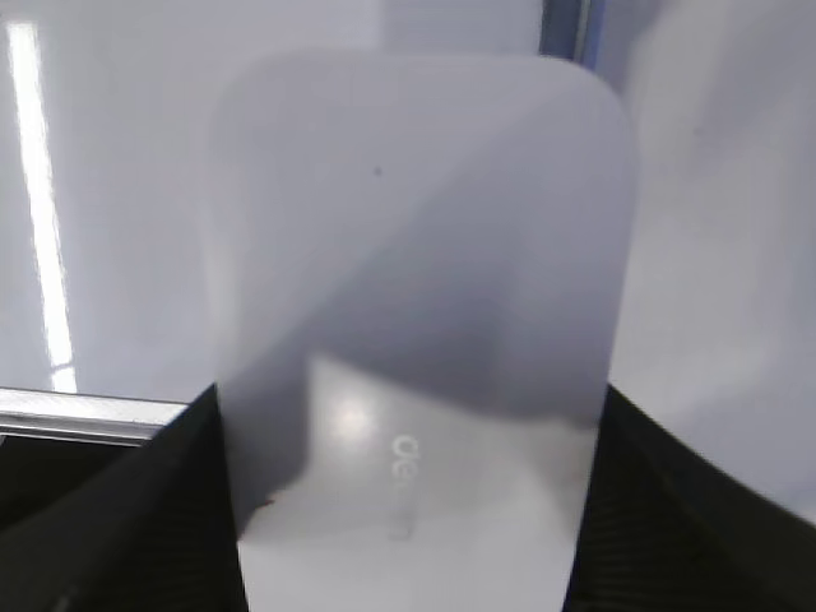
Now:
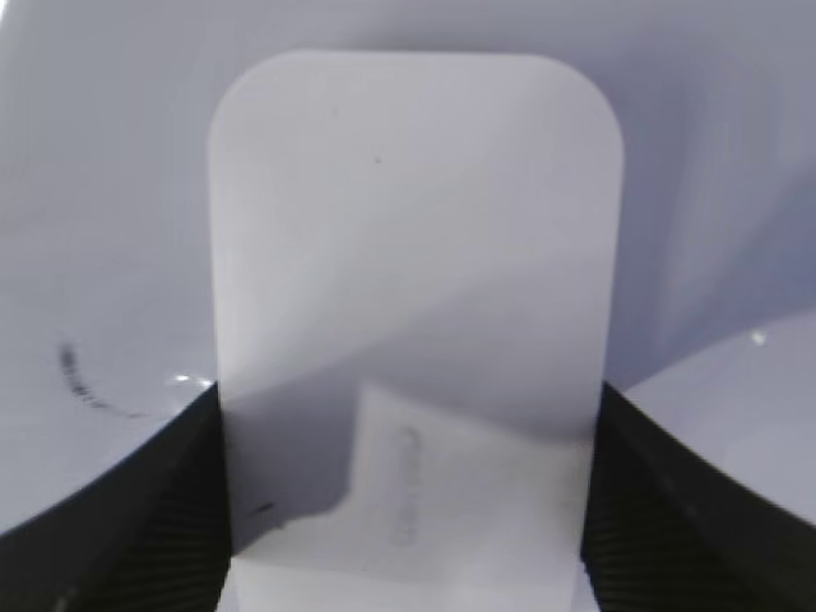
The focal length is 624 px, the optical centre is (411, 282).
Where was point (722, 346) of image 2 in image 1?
out of view
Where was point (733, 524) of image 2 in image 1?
on the gripper
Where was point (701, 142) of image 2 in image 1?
out of view
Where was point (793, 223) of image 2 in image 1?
out of view
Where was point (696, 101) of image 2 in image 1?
out of view
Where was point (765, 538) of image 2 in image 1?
on the gripper
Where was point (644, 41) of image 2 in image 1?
out of view
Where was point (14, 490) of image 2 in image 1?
out of view
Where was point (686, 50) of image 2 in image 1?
out of view
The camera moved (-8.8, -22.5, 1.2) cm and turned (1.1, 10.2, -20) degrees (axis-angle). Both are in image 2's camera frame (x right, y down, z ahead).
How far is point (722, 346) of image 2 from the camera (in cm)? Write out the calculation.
In image 1: out of view, so can't triangulate
Depth: about 13.9 cm
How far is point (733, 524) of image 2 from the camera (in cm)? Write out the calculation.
In image 1: it moves with the camera, so can't triangulate
Depth: about 7.1 cm
